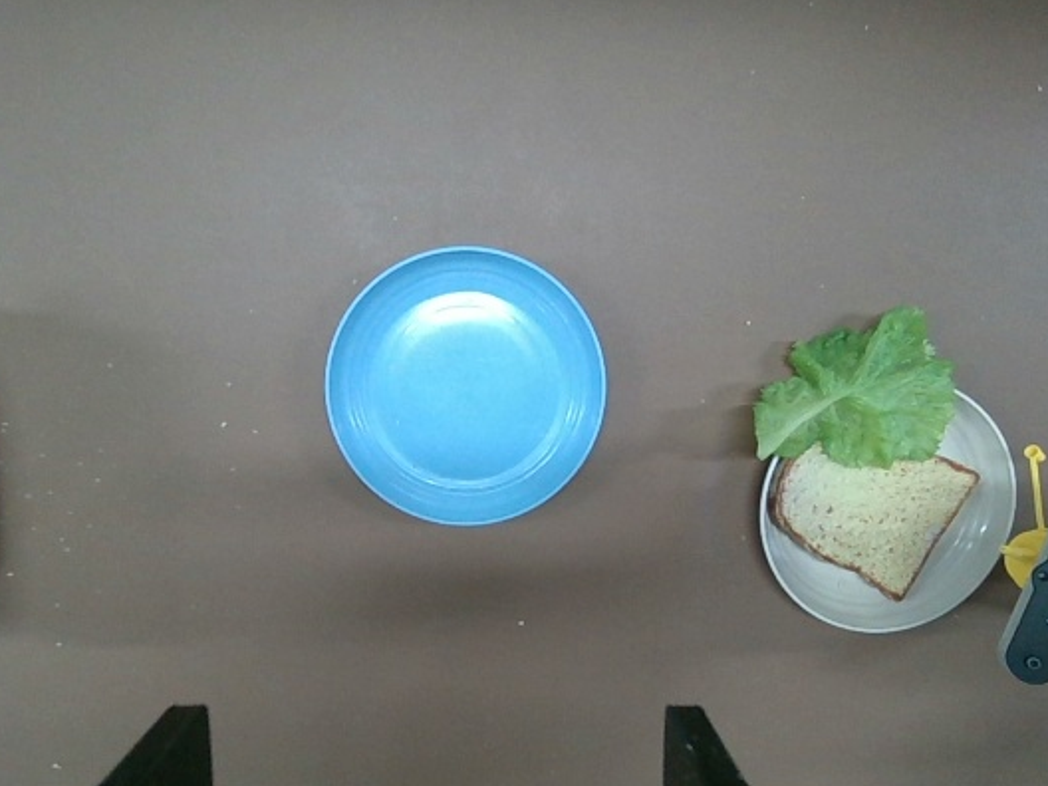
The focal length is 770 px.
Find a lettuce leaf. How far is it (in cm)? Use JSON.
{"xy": [868, 395], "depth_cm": 54.5}
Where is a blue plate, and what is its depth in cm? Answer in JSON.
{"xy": [467, 366], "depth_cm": 56.1}
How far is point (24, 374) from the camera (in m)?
0.55
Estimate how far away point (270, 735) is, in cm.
60.2
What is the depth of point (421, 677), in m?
0.60
